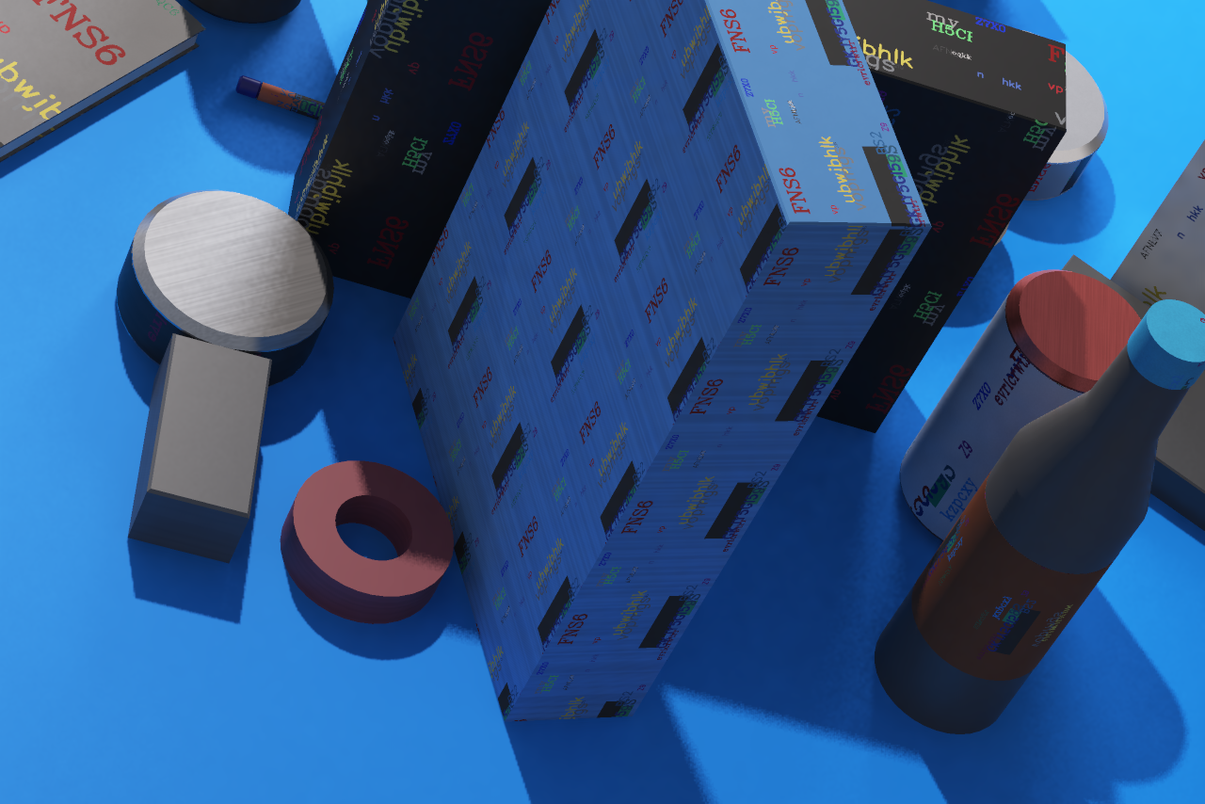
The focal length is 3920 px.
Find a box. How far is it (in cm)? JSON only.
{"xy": [645, 320], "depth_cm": 142.5}
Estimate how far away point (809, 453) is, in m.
1.691
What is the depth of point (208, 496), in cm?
152.2
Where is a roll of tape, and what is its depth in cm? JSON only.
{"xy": [352, 572], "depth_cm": 154.1}
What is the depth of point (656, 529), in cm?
145.8
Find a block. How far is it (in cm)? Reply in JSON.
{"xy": [200, 449], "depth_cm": 153.6}
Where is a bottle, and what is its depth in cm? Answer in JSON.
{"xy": [1038, 535], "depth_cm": 152.4}
